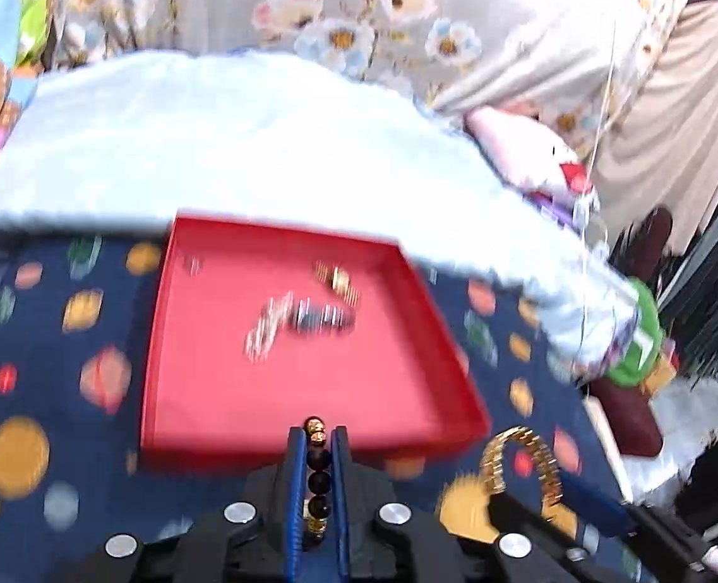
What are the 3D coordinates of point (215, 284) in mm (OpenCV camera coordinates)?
(-135, -9, 350)

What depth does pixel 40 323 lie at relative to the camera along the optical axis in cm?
24.6

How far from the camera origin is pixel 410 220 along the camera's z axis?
532 millimetres

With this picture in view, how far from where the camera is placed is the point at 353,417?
29.4cm

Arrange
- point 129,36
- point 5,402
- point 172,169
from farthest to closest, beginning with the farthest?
point 129,36
point 172,169
point 5,402

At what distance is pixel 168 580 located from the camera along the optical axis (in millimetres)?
51

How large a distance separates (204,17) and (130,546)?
1151 millimetres

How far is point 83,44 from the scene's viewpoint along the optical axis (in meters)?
0.71

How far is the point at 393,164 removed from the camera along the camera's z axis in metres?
0.70

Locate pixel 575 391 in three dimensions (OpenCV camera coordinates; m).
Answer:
(0.288, 0.121, 0.442)

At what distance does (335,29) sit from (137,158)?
2.575ft

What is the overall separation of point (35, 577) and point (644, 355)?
4.896ft

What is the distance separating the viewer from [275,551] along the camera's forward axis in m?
0.06

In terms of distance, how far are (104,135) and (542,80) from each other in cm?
118.0

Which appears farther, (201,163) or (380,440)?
(201,163)

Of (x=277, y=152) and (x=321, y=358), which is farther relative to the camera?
(x=277, y=152)

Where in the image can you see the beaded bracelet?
(316, 482)

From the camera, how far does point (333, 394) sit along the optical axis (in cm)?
30.4
